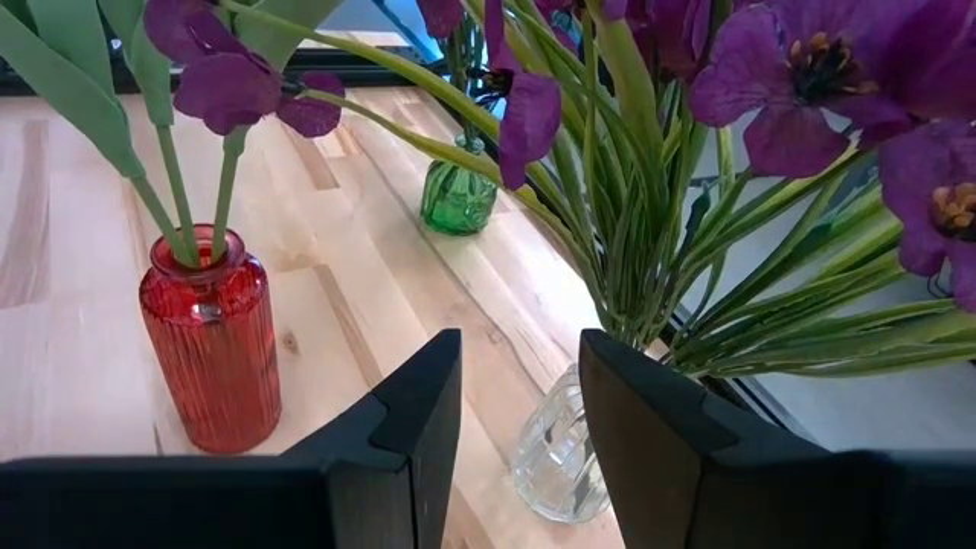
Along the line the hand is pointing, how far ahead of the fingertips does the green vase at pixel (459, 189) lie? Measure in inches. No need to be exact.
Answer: Approximately 13 in.
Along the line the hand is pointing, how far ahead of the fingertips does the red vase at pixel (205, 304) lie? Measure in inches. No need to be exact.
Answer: Approximately 4 in.
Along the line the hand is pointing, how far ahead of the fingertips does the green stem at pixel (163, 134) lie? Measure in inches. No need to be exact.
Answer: Approximately 4 in.
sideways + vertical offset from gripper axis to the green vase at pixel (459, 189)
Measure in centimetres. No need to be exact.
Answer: The in-plane displacement from the gripper axis to the green vase at pixel (459, 189) amounts to 3 cm to the left and 3 cm down.
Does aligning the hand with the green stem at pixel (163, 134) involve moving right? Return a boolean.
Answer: False
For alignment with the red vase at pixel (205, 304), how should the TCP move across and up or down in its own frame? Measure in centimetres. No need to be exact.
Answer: The sideways and vertical offset from the gripper's axis to the red vase at pixel (205, 304) is 13 cm to the left and 3 cm down.
